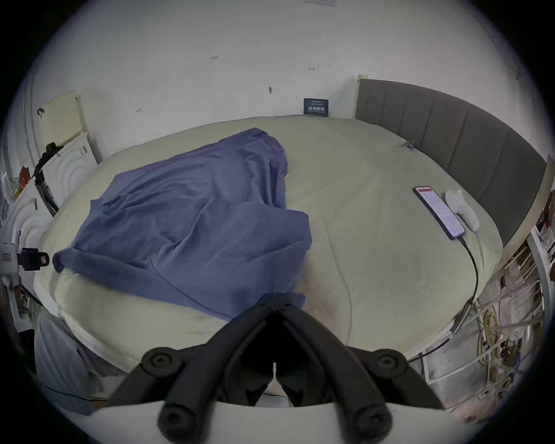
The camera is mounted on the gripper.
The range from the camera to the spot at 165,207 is 26 centimetres.
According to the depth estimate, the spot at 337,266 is 20 centimetres from the camera.
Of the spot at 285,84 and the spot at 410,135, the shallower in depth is the spot at 410,135.
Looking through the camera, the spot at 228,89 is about 79 centimetres away.
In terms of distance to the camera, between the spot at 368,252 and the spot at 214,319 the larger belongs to the spot at 368,252.
